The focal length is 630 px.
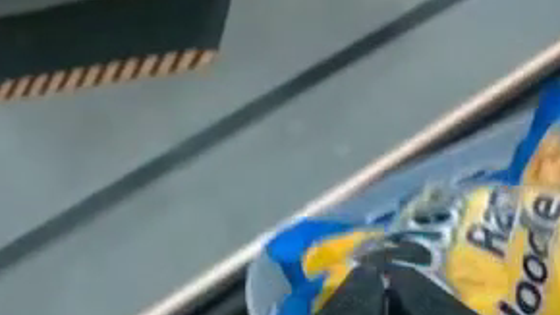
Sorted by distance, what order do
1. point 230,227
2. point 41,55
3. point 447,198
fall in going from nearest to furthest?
point 447,198
point 230,227
point 41,55

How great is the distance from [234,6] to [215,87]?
15.32 inches

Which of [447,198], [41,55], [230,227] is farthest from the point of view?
[41,55]

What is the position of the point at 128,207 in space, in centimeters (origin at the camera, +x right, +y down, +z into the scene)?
(-37.4, 12.7, 158.8)

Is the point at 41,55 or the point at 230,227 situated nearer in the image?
the point at 230,227

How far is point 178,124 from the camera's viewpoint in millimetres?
1745

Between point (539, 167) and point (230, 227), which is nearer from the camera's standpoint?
point (539, 167)

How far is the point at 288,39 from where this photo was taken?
1864 millimetres

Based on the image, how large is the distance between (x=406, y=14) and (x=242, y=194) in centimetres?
72.8

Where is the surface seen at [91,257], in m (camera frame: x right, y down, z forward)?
(-0.443, 0.240, 1.511)

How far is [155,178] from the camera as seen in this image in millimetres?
1629

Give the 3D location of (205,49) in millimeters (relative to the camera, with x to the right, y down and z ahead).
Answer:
(-219, -324, 1925)

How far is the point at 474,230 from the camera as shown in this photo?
5.25 inches

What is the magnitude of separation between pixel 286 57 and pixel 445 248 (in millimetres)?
1713

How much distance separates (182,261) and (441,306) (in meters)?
1.380

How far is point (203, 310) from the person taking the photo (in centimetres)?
27.2

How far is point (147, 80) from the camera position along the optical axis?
6.286 feet

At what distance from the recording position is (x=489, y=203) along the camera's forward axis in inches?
5.47

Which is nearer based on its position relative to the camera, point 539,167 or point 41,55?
point 539,167

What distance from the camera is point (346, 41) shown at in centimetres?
178.7

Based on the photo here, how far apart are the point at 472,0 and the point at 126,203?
1089 mm

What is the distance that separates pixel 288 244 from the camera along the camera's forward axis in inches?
7.39

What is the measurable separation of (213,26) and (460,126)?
178.1 cm
